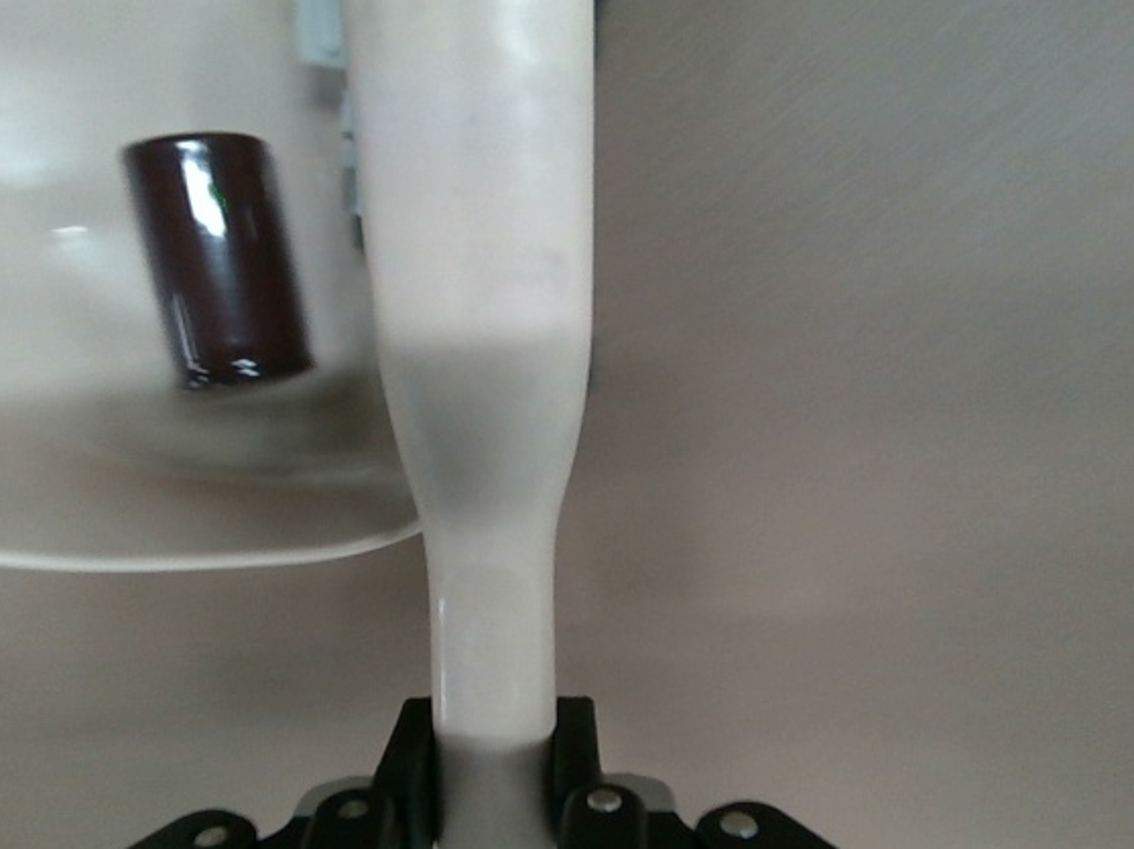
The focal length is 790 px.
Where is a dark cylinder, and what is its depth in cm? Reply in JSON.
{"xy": [204, 187], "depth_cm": 16.7}
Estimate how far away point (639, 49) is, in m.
0.167
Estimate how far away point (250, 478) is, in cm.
20.5
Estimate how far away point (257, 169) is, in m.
0.173
